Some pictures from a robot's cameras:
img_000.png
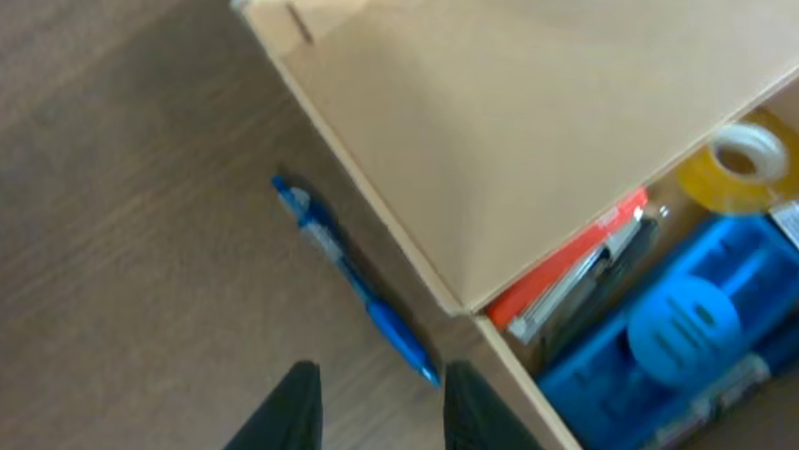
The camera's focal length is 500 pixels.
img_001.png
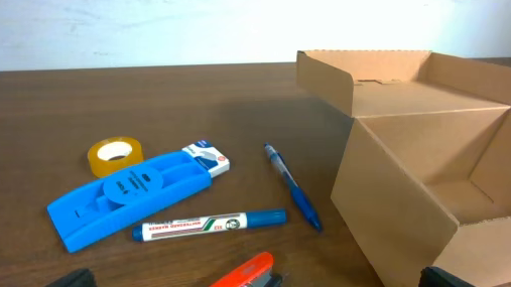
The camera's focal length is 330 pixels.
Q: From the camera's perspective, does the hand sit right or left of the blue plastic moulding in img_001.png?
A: right
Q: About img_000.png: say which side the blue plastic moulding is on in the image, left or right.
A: right
